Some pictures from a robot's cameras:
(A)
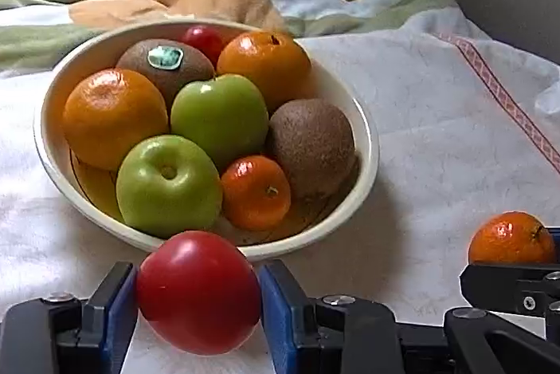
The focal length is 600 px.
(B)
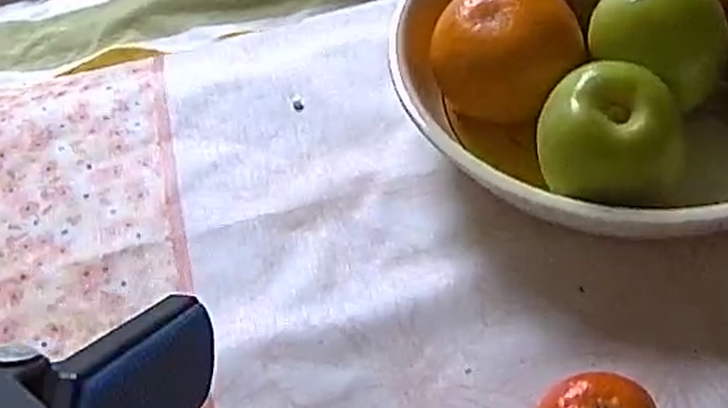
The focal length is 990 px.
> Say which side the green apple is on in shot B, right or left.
right
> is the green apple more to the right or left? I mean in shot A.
left
